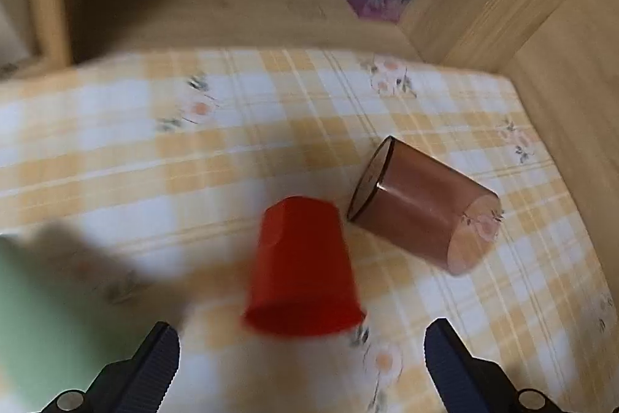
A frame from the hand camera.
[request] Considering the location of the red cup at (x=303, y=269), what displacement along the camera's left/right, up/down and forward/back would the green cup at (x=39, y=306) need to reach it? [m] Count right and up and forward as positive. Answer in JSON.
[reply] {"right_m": 0.112, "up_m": 0.013, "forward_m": 0.052}
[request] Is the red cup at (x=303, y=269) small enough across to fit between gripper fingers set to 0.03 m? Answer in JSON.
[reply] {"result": false}
